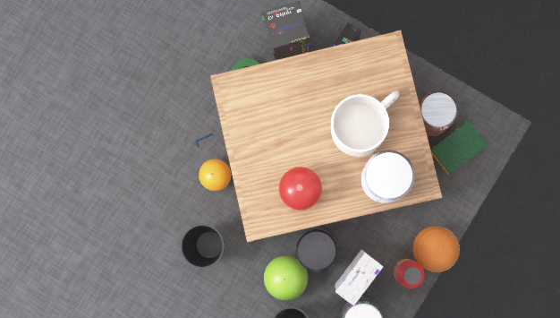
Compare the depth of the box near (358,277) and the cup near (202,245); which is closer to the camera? the box
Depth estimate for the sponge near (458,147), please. 4.7ft
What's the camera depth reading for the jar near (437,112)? 4.5ft
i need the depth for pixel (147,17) 5.0ft
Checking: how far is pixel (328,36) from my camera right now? 4.9ft
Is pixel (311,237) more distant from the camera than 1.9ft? yes
